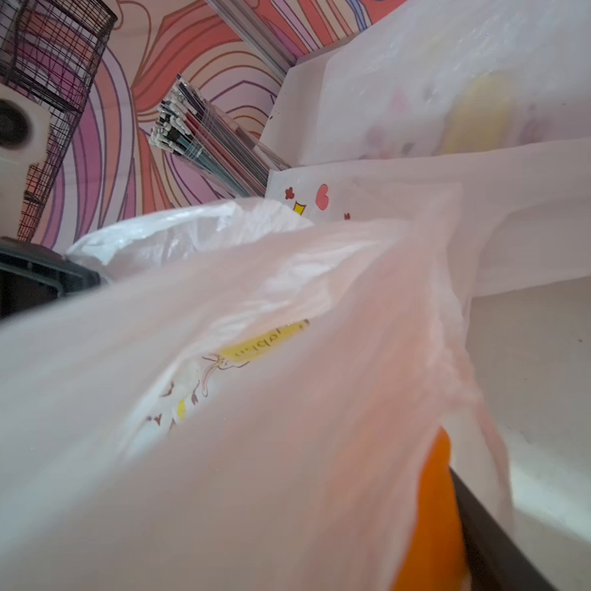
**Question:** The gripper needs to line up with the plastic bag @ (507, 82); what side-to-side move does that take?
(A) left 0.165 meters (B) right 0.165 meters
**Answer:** (B)

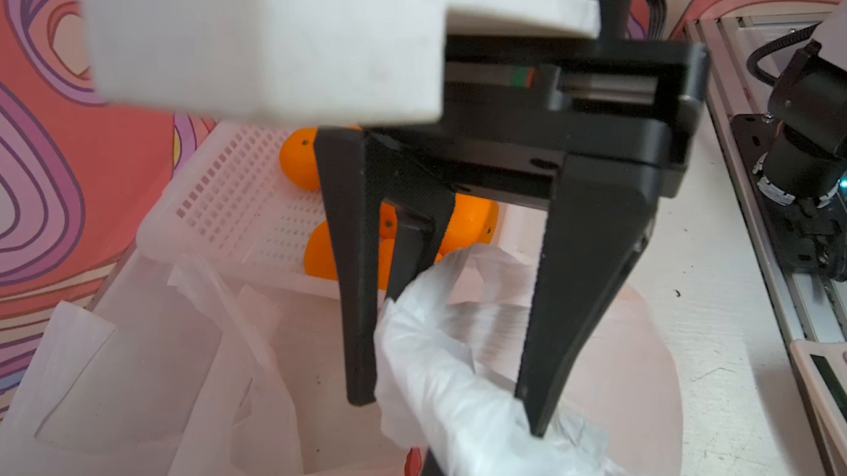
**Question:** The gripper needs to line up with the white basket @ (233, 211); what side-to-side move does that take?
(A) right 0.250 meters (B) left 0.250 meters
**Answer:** (B)

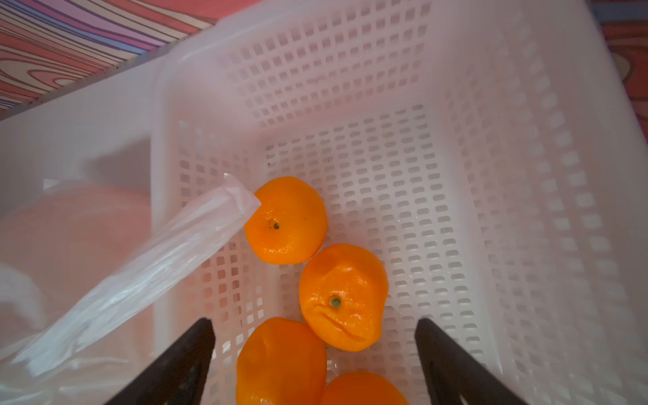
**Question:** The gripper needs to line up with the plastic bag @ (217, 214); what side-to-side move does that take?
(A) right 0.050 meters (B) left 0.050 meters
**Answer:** (B)

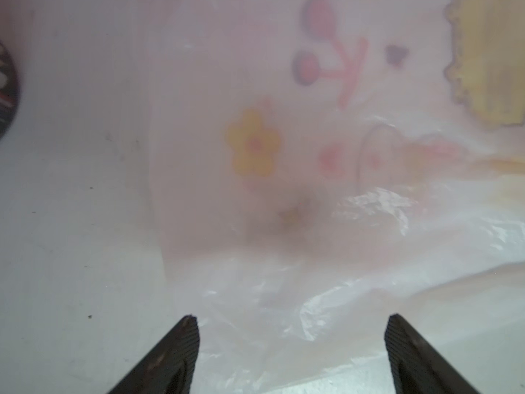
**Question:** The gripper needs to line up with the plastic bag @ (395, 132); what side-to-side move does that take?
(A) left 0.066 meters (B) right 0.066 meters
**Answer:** (B)

